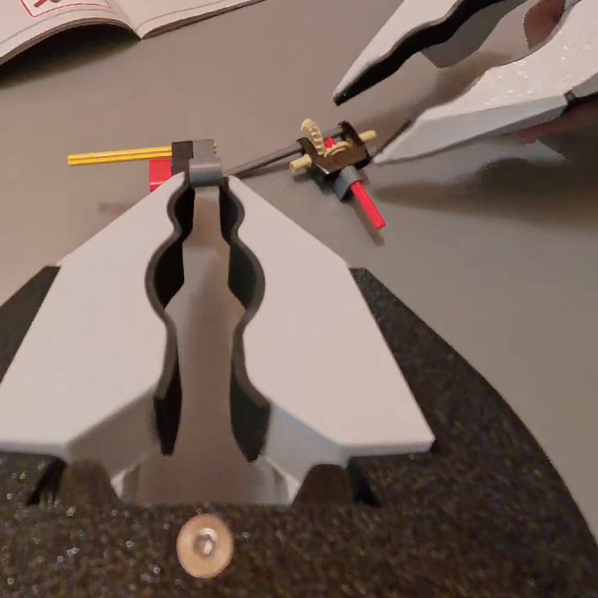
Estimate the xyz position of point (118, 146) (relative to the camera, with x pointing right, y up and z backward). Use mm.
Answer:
(-84, 71, -190)

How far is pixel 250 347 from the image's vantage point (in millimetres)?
80

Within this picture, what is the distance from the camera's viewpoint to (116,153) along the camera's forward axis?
15.5cm

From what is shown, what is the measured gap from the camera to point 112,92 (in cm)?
20.0

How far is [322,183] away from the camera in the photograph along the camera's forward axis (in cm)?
21.1

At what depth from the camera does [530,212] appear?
0.764ft

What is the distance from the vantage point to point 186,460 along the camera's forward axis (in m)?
0.155

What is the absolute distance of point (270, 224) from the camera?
109mm

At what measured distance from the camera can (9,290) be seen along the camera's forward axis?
156mm

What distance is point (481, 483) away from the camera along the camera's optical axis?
70 millimetres

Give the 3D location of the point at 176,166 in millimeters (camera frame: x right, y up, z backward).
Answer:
(-45, 48, -153)
